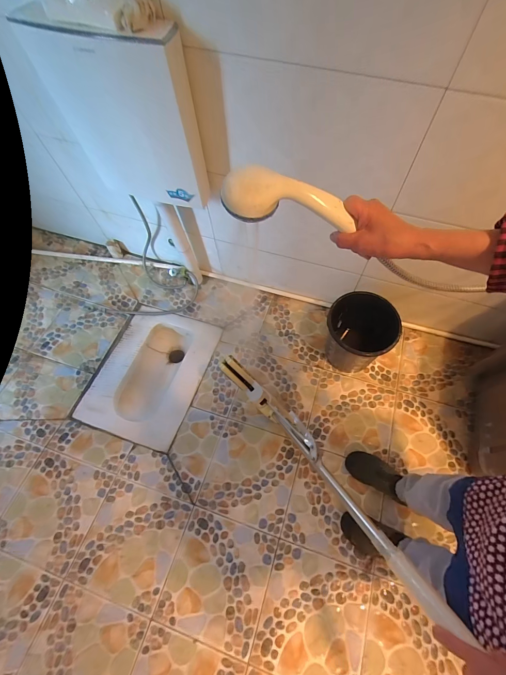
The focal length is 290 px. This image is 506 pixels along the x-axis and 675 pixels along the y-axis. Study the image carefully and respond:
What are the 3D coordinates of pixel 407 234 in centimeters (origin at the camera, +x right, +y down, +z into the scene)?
(18.6, -12.4, 33.5)

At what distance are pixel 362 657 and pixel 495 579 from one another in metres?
0.67

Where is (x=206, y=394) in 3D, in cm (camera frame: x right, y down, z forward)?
(-18.0, 22.8, 120.8)

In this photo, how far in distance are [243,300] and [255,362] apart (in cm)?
32.7

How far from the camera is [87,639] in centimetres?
89.1

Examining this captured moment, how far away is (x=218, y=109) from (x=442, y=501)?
112.3 centimetres

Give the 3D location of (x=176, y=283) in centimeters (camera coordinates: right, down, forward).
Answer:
(-36.3, -26.6, 144.7)

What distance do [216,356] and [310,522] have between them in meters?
0.70

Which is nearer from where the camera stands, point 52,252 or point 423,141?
point 423,141

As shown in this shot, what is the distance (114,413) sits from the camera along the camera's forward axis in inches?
47.13

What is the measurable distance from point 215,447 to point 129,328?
0.67 m

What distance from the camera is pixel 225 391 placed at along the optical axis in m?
1.20

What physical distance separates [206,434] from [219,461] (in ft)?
0.35

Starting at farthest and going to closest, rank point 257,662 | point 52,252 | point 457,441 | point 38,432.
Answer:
point 52,252 → point 38,432 → point 457,441 → point 257,662

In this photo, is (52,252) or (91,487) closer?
(91,487)

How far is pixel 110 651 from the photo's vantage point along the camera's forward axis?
876 mm

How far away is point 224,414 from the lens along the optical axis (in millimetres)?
1157

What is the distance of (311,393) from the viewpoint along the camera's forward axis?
3.801ft

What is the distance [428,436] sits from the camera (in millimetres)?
1046

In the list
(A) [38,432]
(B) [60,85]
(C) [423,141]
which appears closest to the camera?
(C) [423,141]

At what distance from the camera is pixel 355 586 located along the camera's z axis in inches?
35.25

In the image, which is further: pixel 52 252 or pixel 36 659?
pixel 52 252

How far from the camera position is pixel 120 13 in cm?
58.6
